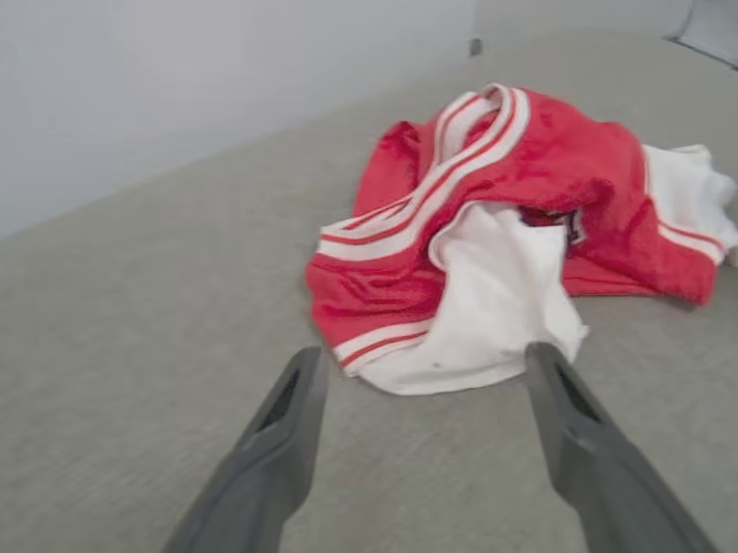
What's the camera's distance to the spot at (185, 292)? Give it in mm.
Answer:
~272 mm
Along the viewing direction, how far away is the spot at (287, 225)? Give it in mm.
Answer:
~301 mm
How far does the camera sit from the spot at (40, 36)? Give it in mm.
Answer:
~349 mm
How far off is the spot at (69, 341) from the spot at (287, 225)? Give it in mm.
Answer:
~124 mm
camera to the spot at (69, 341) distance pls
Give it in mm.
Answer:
~257 mm
